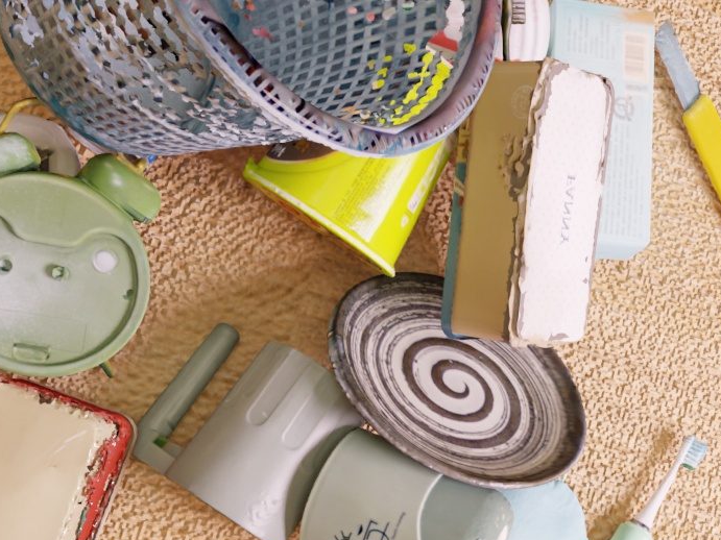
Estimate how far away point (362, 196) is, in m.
0.534
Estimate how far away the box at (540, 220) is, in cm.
58.7
